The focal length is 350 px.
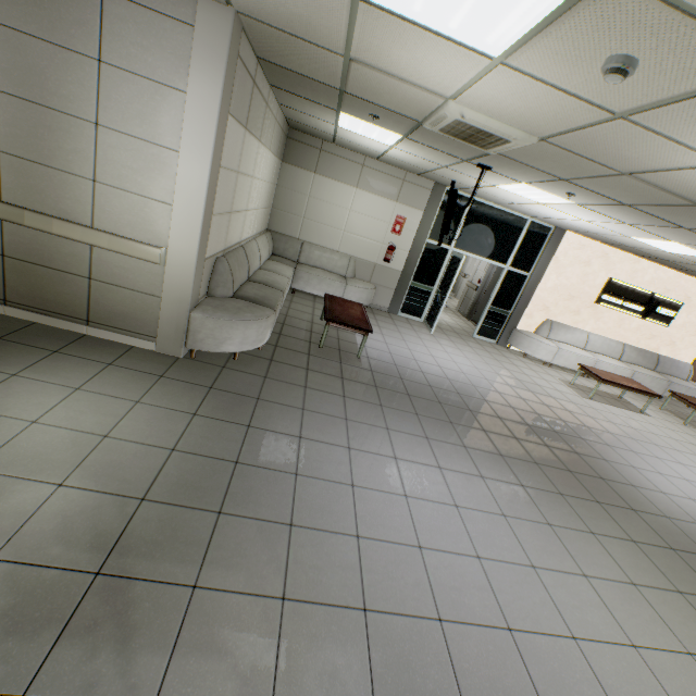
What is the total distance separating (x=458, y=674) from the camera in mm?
1939

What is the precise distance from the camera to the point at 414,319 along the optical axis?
9430 millimetres

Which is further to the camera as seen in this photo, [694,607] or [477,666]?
[694,607]

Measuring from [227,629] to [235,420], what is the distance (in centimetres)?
177

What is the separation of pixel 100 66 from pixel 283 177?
16.9 ft

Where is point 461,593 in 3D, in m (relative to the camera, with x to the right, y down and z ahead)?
(0.78, 1.69, 2.40)

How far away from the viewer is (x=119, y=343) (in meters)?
3.92

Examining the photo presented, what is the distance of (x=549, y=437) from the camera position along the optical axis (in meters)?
5.20

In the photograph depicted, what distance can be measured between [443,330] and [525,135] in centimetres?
625

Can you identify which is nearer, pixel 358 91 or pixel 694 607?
pixel 694 607

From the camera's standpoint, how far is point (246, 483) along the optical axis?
2.69m

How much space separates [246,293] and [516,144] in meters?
3.68

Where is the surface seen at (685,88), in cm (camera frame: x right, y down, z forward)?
(191, -147, 197)

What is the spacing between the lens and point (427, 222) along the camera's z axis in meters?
8.45

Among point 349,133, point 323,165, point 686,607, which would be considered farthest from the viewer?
point 323,165

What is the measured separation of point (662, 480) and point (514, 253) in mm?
5821

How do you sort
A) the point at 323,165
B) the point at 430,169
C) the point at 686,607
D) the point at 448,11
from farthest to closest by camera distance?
the point at 323,165
the point at 430,169
the point at 686,607
the point at 448,11

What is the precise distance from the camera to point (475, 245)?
346 inches

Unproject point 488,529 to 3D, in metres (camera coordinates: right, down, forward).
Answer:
(1.24, 1.59, 3.05)

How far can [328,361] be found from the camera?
522 cm

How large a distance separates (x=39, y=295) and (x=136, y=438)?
2262 mm

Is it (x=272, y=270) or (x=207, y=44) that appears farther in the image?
(x=272, y=270)

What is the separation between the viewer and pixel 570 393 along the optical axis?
7.68 m
